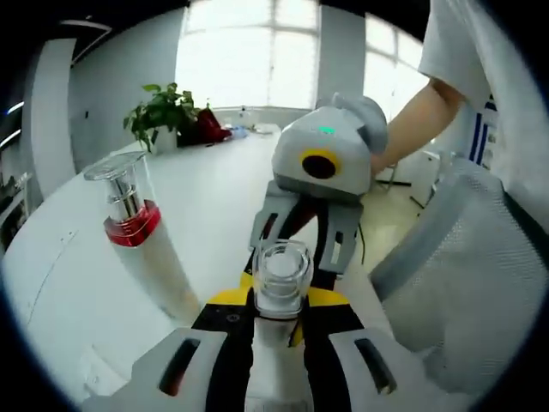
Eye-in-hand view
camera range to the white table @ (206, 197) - 37.2 cm
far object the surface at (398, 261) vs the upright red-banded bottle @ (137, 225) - the surface at (398, 261)
